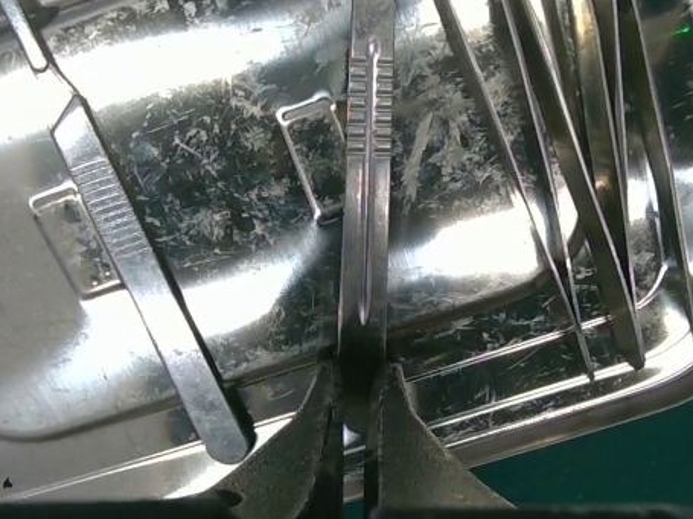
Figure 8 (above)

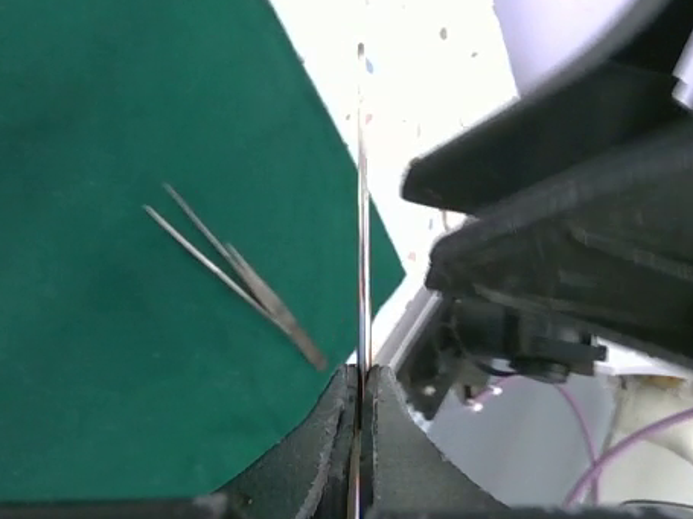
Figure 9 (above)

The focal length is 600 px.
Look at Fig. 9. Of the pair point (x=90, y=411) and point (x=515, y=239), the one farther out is point (x=90, y=411).
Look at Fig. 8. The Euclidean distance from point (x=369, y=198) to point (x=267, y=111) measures 2.8 centimeters.
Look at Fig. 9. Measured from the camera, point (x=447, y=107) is 56.4 centimeters away.
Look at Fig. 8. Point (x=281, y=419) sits 15.6 centimeters from the camera.
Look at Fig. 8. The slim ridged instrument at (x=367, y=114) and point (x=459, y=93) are 2.0 centimeters apart.
